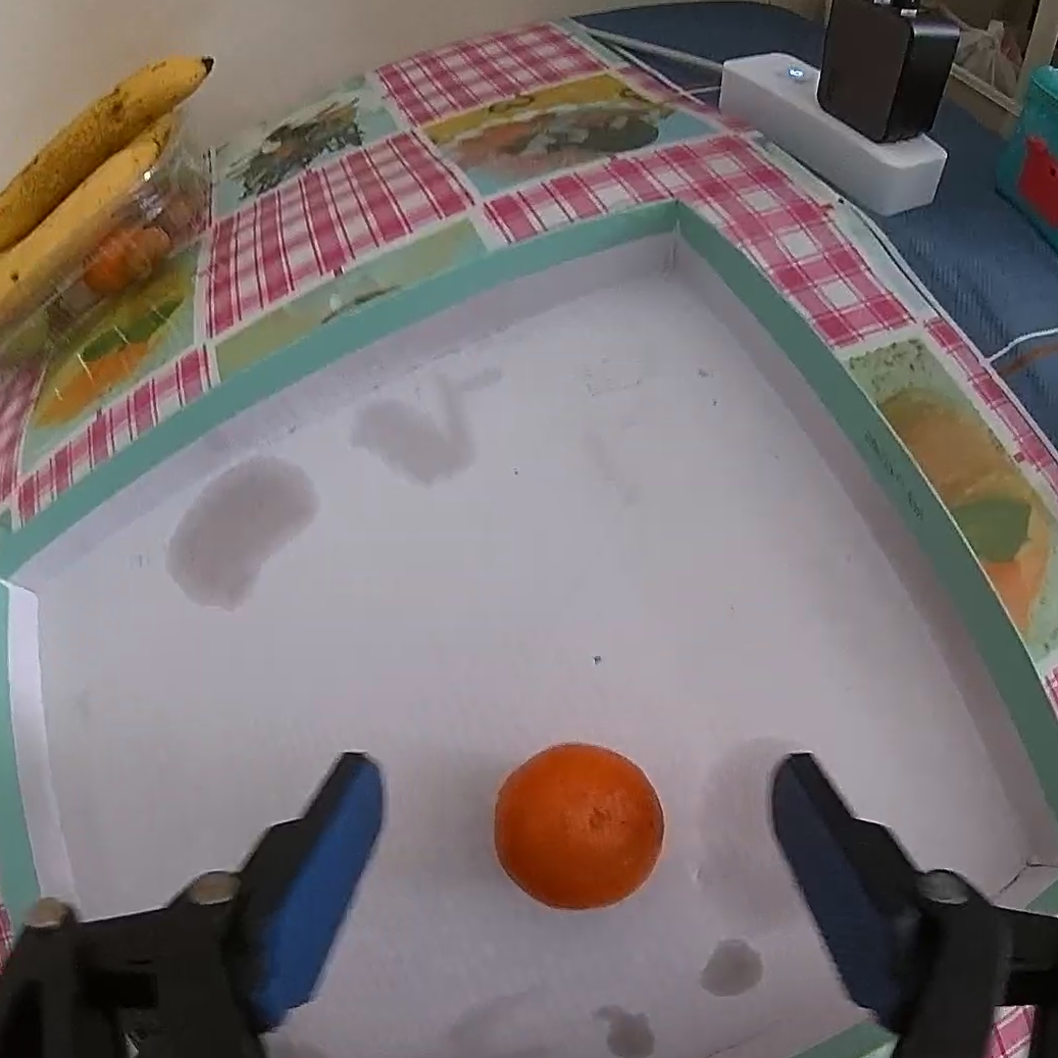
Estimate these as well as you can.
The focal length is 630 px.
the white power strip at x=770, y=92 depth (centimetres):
20.4
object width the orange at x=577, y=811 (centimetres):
3.4
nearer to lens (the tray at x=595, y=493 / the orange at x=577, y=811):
orange
